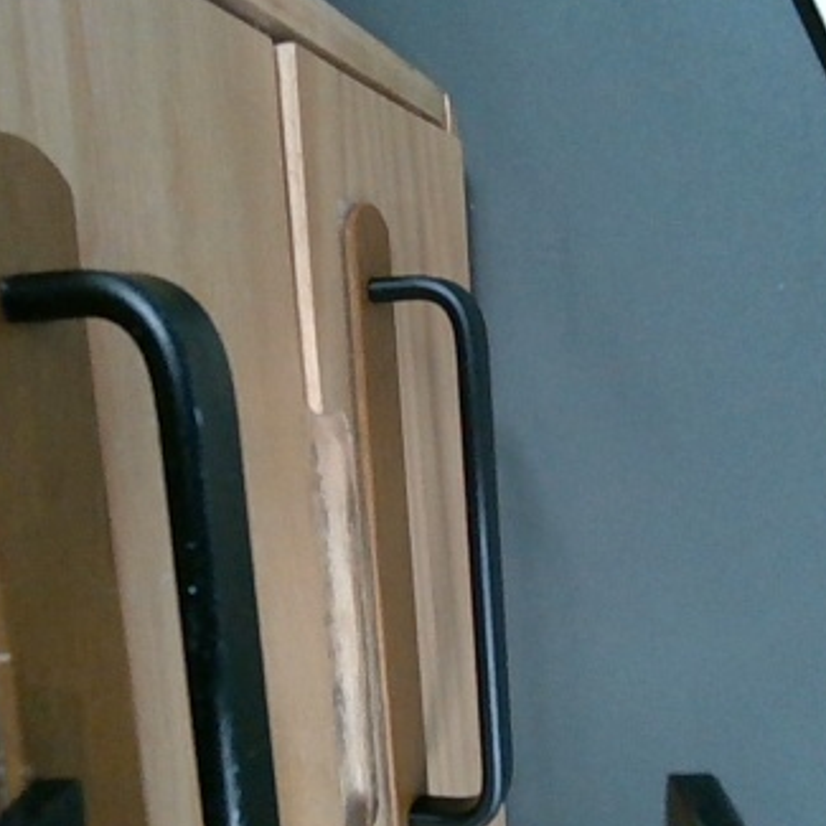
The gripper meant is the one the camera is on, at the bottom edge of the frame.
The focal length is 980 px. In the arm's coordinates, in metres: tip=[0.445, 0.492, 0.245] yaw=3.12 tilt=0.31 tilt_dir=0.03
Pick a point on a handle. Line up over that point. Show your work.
Handle: at (443, 817)
Going straight down, the gripper lands at: (605, 493)
Gap right in the picture ≈ -0.029 m
Gap up in the picture ≈ -0.079 m
Picture right, in the arm's axes = (cos(yaw), sin(yaw)) = (cos(3.12), sin(3.12)) = (-1.000, 0.022)
Picture up, in the arm's axes = (-sin(yaw), cos(yaw)) = (-0.022, -1.000)
Move = gap right × picture right + gap up × picture up = -0.029 × (-1.000, 0.022) + (-0.079) × (-0.022, -1.000) = (0.031, 0.078) m
Target = tip + move = (0.445, 0.492) + (0.031, 0.078) = (0.476, 0.570) m
Length of the move = √(0.031² + 0.078²) = 0.084 m
Lined up before the move (within 0.02 m)? 0.084 ≥ 0.02, so no
